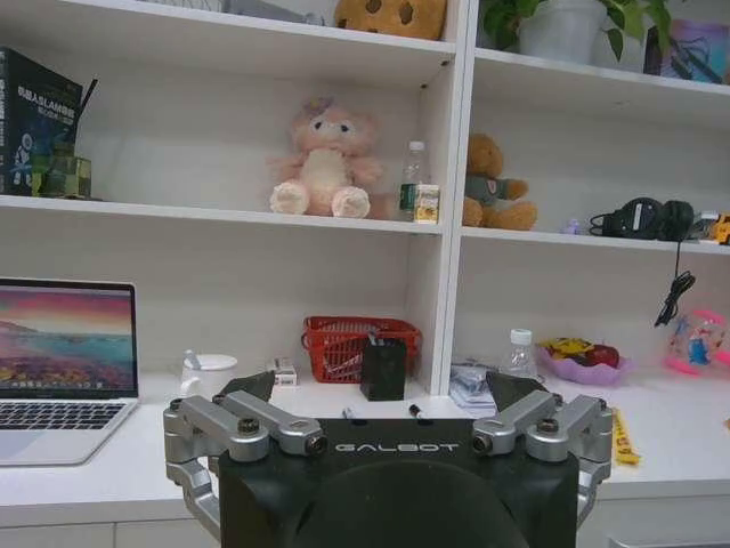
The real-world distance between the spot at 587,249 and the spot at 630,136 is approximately 326 mm.
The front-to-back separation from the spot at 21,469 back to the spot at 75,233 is 443 mm.
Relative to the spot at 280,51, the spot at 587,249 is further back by 309 mm.
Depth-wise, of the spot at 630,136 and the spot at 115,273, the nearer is the spot at 115,273.
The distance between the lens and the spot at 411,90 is 1059 mm.
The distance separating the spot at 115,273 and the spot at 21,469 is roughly 543 mm.
